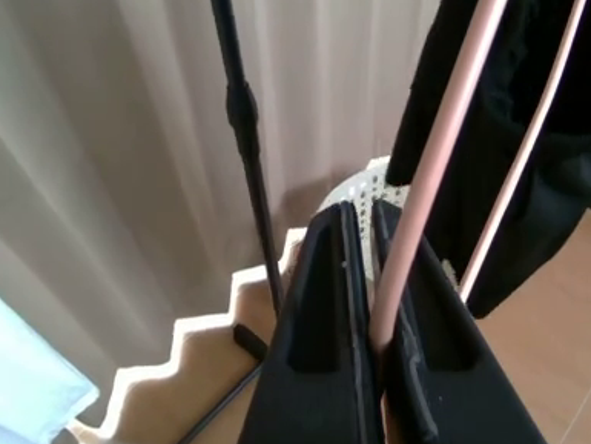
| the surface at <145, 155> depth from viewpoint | 0.859 metres |
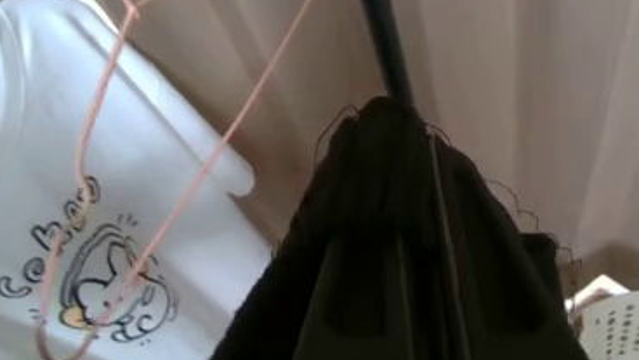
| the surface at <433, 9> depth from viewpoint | 0.636 metres |
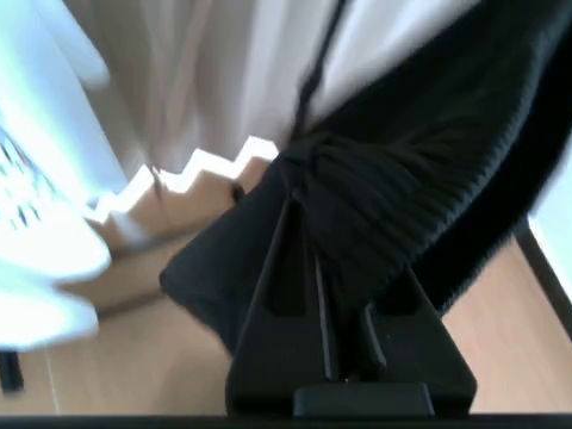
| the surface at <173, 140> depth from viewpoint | 1.025 metres |
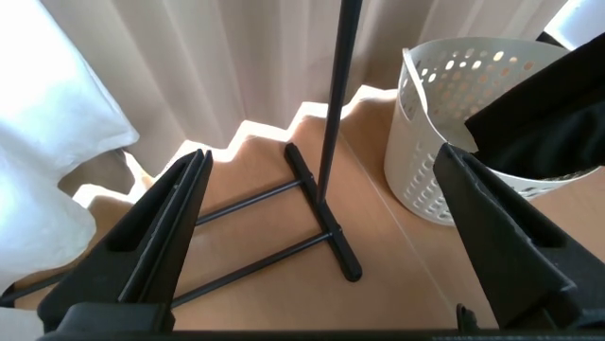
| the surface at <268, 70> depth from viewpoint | 0.720 metres |
